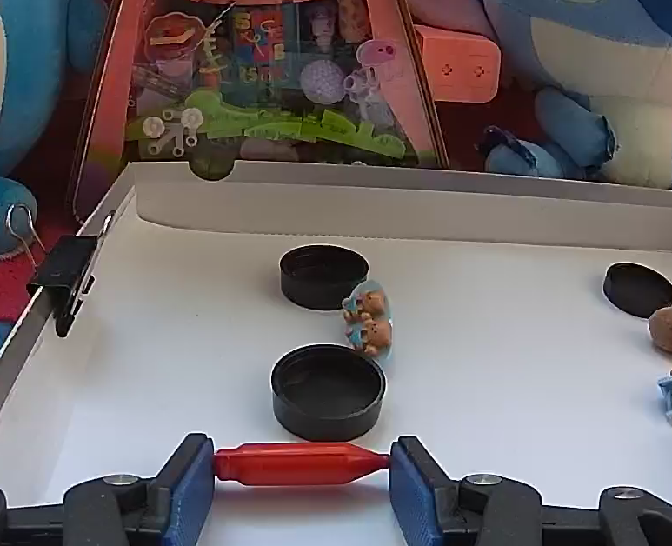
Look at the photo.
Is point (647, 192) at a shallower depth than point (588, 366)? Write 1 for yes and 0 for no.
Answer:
0
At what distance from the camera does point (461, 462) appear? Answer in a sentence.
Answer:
That's 181 millimetres.
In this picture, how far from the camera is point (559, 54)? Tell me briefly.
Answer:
Looks like 283 millimetres.
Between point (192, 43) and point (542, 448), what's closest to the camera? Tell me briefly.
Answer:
Point (542, 448), I think.
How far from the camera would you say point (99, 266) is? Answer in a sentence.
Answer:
I'd estimate 241 millimetres.
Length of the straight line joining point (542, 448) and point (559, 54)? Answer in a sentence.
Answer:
My estimate is 188 millimetres.
